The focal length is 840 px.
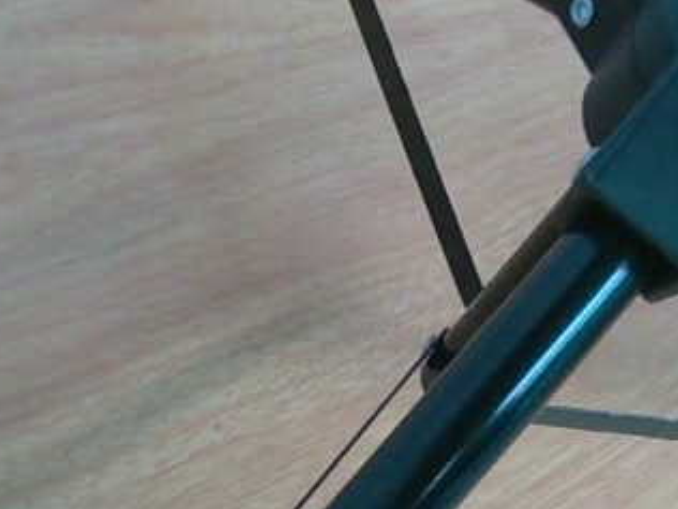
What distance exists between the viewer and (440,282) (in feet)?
0.910

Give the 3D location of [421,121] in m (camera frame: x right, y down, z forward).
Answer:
(0.031, -0.049, 0.311)

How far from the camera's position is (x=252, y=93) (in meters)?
0.297

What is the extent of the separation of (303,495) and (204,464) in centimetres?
2.8

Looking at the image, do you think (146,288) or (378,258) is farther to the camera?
(378,258)

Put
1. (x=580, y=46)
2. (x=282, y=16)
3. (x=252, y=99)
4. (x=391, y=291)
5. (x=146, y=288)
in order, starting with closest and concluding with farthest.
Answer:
1. (x=580, y=46)
2. (x=146, y=288)
3. (x=391, y=291)
4. (x=252, y=99)
5. (x=282, y=16)

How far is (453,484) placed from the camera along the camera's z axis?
0.330 feet

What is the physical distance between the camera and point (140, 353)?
0.782 feet

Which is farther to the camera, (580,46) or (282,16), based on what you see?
(282,16)

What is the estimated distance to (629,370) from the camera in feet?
0.917

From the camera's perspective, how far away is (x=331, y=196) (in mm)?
283

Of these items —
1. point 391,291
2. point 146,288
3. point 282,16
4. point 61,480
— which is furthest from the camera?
point 282,16

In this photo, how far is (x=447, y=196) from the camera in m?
0.296

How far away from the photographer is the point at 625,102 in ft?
0.377

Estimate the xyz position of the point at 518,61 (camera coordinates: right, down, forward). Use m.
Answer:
(0.073, -0.078, 0.342)

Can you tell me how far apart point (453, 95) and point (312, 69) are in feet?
0.182

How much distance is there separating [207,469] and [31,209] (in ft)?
0.307

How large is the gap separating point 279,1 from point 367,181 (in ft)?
0.275

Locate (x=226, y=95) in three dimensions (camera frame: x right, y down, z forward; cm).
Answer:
(-3.8, -5.4, 29.3)

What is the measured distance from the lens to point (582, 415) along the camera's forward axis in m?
0.266

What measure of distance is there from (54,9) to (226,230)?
0.101 meters

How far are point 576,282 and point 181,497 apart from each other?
0.492ft

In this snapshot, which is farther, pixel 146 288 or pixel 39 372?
pixel 146 288
